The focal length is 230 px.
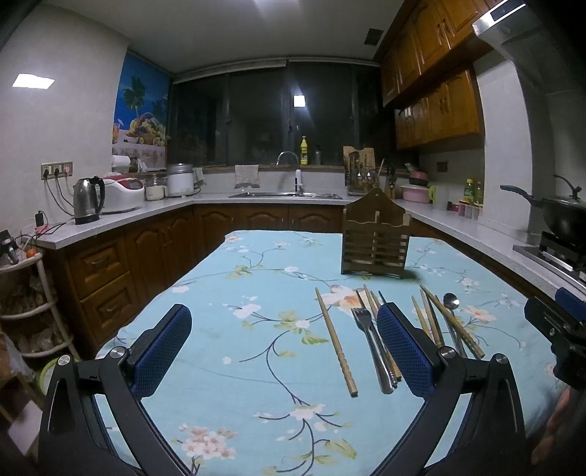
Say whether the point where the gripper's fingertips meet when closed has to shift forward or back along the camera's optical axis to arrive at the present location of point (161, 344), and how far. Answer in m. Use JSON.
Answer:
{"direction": "back", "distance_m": 0.056}

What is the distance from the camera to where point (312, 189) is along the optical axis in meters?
1.969

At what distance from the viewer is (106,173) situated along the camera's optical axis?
1.218 meters

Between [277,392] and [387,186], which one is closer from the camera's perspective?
[277,392]

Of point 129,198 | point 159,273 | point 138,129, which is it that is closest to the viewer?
point 129,198

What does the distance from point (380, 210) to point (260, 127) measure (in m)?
1.954

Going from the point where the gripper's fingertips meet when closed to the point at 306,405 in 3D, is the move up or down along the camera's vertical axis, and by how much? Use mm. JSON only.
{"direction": "down", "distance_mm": 123}

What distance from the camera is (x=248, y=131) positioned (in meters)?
2.084

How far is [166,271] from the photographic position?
1288 mm

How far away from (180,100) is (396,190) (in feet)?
8.147

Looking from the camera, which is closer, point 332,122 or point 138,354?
point 138,354

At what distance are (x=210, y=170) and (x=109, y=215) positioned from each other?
4.021 ft

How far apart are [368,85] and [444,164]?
44.01 inches

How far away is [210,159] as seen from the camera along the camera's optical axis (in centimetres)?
218.4

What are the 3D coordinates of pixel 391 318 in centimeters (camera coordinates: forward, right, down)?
(9.1, 5.0, 3.6)

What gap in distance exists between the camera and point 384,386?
185mm

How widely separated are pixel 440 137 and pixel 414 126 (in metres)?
0.435

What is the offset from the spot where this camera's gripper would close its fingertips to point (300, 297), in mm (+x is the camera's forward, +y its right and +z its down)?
(249, 32, 63)

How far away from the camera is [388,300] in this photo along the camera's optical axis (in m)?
0.356

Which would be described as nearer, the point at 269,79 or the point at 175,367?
the point at 175,367

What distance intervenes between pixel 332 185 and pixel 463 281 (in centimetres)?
165.7

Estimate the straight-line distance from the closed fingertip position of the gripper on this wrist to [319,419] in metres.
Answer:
0.135

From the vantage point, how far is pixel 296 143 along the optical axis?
203.5 cm

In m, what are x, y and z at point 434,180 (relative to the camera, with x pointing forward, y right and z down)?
(1.621, 1.341, -0.530)

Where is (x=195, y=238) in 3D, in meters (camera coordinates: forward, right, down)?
(1.646, -0.663, -0.016)

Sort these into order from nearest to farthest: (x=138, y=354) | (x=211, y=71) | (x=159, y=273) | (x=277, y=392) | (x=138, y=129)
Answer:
1. (x=138, y=354)
2. (x=277, y=392)
3. (x=159, y=273)
4. (x=138, y=129)
5. (x=211, y=71)

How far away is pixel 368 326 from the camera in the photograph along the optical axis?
286 mm
